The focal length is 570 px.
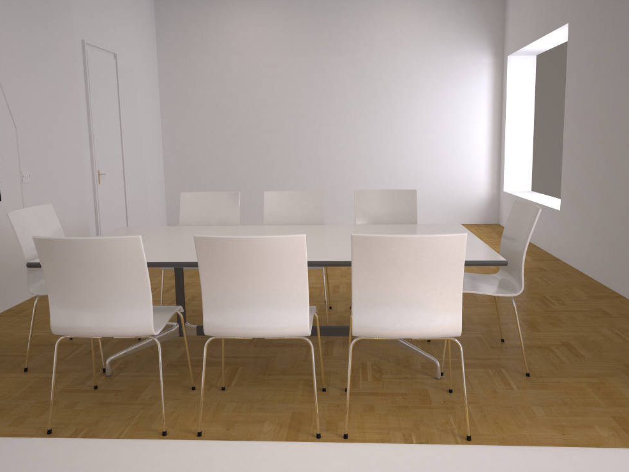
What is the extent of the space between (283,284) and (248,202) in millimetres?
6520

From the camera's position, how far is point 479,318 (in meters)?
4.15

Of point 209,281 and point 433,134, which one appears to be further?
point 433,134

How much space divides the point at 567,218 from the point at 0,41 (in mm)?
5481

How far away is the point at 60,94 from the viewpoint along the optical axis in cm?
545

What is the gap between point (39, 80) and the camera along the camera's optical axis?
16.7ft

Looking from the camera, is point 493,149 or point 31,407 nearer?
point 31,407

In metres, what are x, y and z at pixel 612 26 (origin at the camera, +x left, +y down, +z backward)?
(-2.53, -1.78, -4.76)

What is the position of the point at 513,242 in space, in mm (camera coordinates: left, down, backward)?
(-1182, 38, -3357)

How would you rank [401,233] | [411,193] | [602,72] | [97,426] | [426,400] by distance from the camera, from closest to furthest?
1. [97,426]
2. [426,400]
3. [401,233]
4. [411,193]
5. [602,72]

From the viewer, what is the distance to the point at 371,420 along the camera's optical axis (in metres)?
2.68

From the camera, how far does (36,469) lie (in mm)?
809

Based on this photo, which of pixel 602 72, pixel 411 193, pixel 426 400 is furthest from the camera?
pixel 602 72

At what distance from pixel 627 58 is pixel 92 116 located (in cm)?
539

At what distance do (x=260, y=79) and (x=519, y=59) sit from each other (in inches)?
149

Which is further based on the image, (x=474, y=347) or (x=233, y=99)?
(x=233, y=99)

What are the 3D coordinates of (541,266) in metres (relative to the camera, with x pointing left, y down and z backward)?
(-2.32, 0.31, -5.75)

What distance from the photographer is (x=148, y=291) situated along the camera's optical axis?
251cm

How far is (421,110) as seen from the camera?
8.44m

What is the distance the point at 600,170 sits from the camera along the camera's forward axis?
5.04 metres

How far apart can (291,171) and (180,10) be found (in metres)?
2.92

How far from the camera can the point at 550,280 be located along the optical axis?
5.19 meters

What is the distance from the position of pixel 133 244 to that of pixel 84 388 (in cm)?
116
